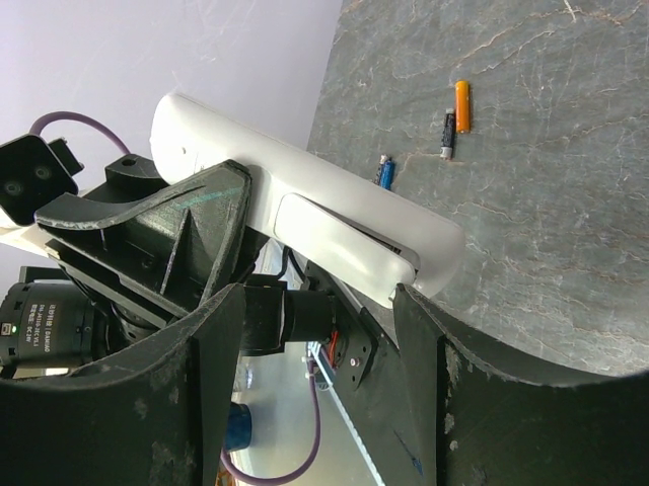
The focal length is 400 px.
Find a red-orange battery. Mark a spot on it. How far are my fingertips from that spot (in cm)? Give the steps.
Where the fingertips would meet: pixel (316, 292), depth ~ 14.9 cm
Red-orange battery: pixel (462, 105), depth ~ 32.2 cm
Ahead = object depth - fingertip depth = 32.2 - 14.9 = 17.3 cm
Right of the fingertips ~ 11.7 cm
Down from the fingertips ~ -13.1 cm
Distance = sqrt(ahead**2 + right**2 + down**2) = sqrt(17.3**2 + 11.7**2 + (-13.1)**2) = 24.7 cm
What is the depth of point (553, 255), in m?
0.250
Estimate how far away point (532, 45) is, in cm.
27.6
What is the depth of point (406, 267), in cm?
15.0
